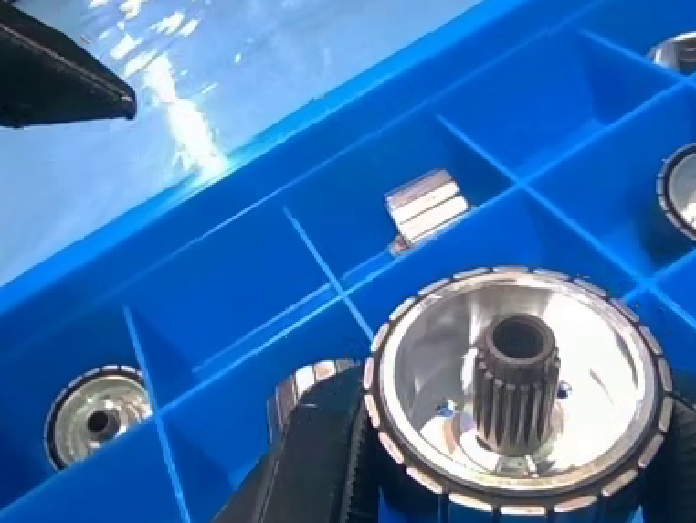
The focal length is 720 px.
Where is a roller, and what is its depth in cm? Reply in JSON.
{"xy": [512, 419], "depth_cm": 7.6}
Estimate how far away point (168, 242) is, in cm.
19.1
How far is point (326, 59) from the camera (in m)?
0.346
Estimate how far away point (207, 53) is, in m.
0.391
